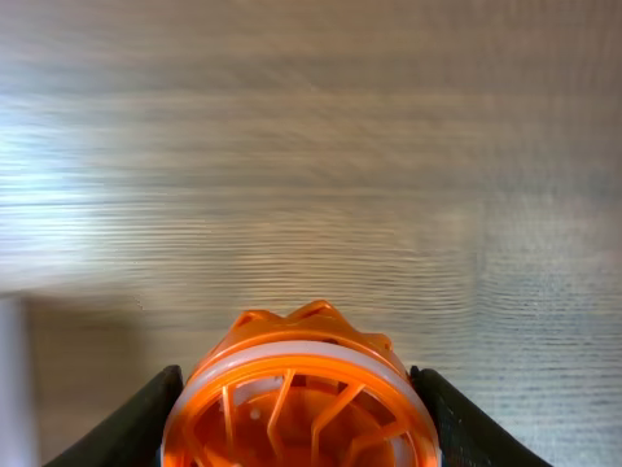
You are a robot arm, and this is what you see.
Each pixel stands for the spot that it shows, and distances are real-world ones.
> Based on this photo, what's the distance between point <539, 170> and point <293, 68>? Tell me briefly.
Roughly 113 millimetres in a straight line.
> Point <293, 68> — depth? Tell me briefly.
Maybe 176 millimetres.
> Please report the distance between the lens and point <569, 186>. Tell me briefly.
About 180 millimetres.
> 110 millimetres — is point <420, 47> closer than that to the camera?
No.
